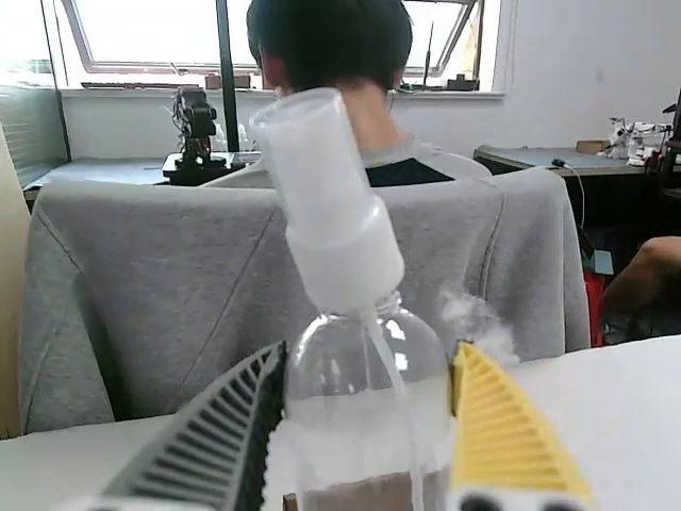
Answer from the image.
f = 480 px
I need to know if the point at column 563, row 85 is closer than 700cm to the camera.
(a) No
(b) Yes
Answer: b
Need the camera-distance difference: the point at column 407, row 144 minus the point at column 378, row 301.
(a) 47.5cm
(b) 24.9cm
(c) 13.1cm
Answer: a
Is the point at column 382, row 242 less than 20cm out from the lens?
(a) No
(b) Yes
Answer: b
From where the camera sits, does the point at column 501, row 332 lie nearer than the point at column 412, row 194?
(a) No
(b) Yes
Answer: a
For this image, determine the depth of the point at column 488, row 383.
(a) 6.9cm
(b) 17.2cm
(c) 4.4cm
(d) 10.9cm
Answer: d
